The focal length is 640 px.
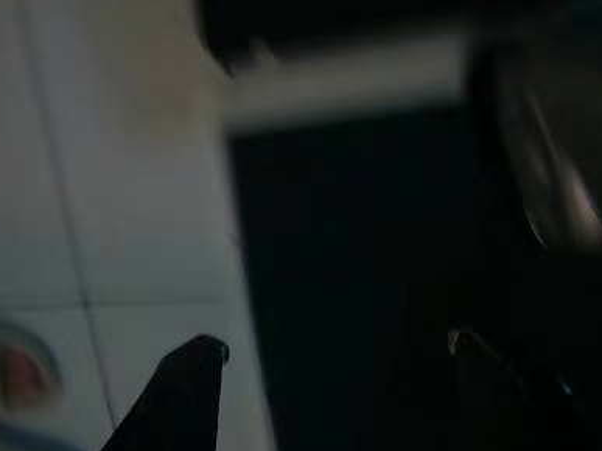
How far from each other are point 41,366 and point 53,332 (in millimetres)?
60

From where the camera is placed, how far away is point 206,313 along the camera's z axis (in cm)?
78.0

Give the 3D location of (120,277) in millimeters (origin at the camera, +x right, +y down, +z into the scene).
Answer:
(-226, 65, 783)

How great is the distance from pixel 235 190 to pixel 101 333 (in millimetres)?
271

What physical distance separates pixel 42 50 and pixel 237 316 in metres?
0.384

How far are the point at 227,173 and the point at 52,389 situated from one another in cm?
40.1

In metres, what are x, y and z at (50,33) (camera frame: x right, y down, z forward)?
(-0.284, -0.217, 0.718)

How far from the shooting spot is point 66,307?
80.4 cm

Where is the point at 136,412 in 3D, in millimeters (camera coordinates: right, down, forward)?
(-22, 25, 81)

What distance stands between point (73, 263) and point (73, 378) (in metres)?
0.164

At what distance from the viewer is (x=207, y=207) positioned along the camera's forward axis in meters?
0.744

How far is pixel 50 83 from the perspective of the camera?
734mm

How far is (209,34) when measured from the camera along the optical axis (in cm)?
68.0

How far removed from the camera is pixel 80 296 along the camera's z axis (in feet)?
2.618

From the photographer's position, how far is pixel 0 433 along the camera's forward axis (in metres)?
0.875

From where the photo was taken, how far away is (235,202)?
0.723 metres

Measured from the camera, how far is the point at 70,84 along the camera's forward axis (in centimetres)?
73.0
